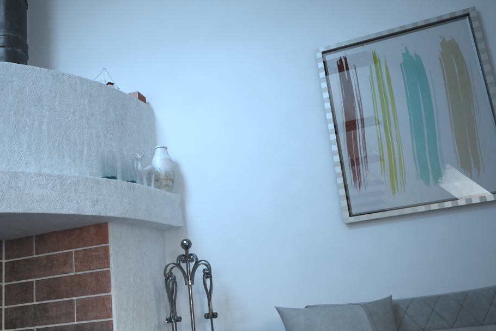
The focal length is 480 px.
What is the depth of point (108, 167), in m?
2.859
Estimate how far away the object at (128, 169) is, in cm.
303.4
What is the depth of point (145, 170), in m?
3.123
